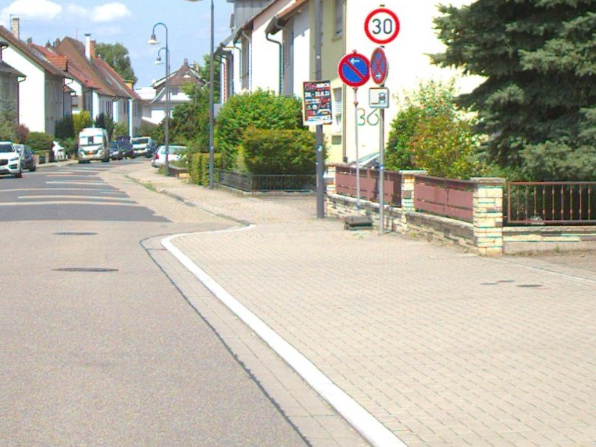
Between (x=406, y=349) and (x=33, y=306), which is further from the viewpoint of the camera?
(x=33, y=306)

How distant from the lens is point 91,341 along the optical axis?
18.3m

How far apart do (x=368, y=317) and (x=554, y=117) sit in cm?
1245

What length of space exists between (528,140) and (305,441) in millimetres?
20468

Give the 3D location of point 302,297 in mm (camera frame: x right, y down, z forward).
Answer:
(39, 728, 23414)

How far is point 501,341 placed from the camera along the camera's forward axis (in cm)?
1758

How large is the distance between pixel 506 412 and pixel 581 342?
4.22m

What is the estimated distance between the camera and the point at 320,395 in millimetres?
14657

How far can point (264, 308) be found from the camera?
71.7ft

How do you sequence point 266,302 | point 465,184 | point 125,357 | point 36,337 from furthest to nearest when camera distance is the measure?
point 465,184
point 266,302
point 36,337
point 125,357

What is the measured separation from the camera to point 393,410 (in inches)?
532

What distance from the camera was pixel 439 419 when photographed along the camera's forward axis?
13066mm

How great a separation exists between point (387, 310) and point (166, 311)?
80.1 inches

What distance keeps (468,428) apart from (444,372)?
9.79ft

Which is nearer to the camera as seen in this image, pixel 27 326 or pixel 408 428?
pixel 408 428

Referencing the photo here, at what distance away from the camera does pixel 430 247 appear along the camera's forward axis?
33007mm

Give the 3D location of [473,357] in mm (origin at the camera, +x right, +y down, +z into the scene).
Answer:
(1213, 928, 16511)

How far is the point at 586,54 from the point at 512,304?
33.4ft

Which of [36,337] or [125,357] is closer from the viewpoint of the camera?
[125,357]

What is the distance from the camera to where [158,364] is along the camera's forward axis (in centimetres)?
1646

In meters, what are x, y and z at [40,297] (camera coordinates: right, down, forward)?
(-2.55, 0.74, 23.32)

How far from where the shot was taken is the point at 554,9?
32220 millimetres

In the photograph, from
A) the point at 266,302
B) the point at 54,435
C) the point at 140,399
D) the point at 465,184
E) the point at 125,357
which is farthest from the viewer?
the point at 465,184
